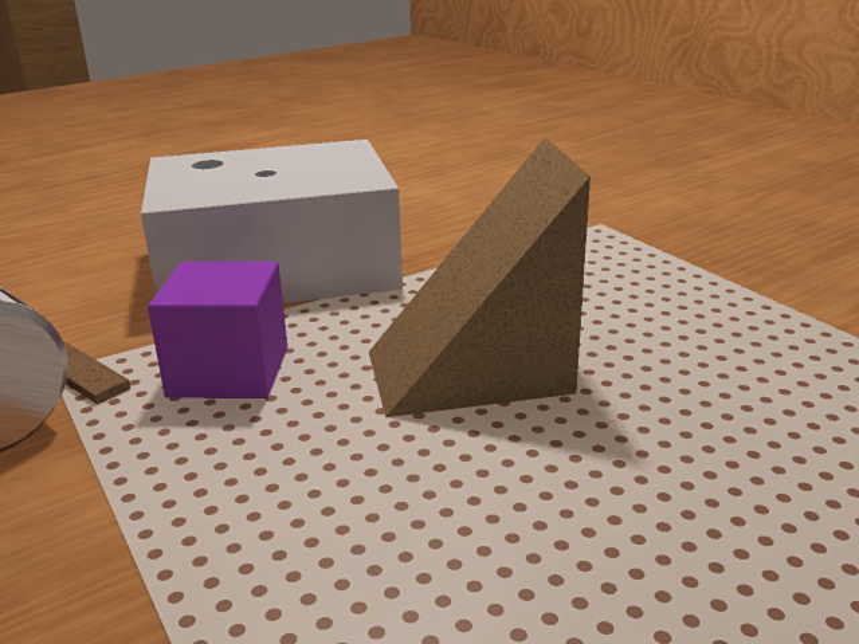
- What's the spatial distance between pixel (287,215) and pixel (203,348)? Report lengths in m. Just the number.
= 0.104
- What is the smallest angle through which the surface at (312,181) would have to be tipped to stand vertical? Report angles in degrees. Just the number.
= 90
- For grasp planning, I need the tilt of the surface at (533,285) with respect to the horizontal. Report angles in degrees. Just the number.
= 90
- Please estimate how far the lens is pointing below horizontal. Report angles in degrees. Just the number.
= 27
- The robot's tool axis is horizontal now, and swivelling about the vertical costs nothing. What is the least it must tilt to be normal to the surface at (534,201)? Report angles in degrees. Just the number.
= 41
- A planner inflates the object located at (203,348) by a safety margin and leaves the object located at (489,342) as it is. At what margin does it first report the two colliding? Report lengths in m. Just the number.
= 0.040
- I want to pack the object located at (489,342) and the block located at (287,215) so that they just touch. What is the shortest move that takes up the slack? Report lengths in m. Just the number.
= 0.066
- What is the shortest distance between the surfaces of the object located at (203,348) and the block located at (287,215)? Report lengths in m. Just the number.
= 0.039
